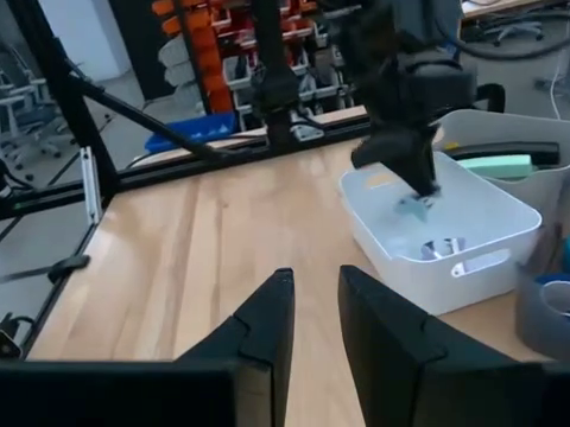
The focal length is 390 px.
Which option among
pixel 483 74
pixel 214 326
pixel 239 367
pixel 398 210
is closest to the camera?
pixel 239 367

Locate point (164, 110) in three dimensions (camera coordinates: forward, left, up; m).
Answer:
(3.569, 1.127, 0.959)

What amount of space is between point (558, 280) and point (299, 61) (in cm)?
213.1

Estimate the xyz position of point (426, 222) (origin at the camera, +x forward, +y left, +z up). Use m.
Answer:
(0.503, -0.184, -0.012)

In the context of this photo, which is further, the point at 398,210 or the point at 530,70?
the point at 530,70

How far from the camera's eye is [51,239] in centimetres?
253.0

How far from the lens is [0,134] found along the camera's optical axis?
11.031ft

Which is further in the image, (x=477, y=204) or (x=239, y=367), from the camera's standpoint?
(x=477, y=204)

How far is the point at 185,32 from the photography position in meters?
2.525

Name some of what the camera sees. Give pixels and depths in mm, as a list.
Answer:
- grey bin [543, 313]: 311 mm

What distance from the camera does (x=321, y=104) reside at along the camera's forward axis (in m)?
2.315

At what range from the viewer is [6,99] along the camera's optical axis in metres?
3.366

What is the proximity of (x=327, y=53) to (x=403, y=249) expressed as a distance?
2.011 m

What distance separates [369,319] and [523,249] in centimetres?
34.6

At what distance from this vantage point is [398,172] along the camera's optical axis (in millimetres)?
425

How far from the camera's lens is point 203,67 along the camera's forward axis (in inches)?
103.73

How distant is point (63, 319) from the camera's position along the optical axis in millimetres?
478

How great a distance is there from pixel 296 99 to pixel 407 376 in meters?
0.703
